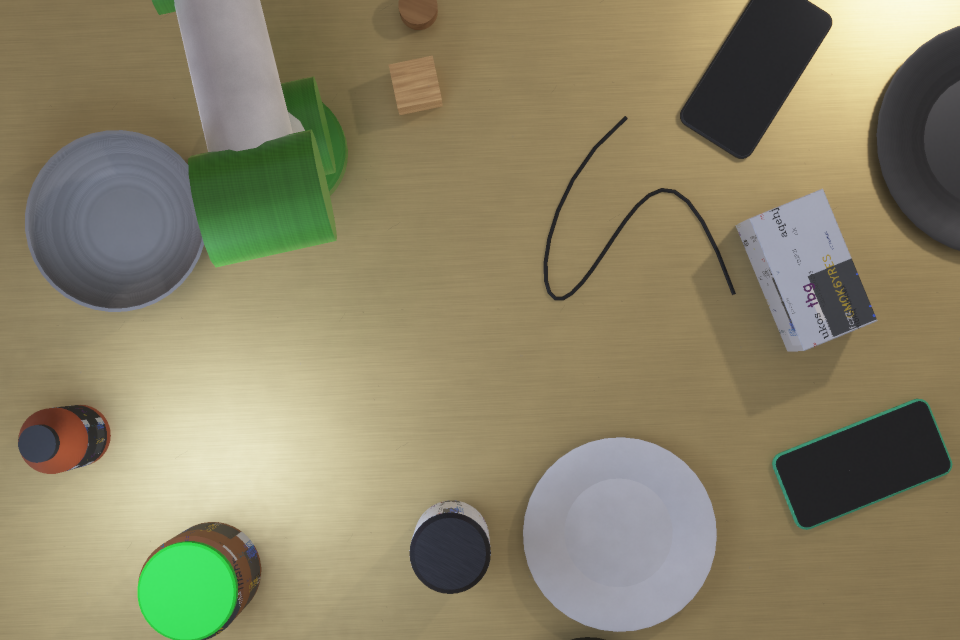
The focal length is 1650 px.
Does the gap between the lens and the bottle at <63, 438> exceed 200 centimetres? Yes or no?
No
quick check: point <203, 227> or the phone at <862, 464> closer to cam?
point <203, 227>
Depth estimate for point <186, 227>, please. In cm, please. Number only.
145
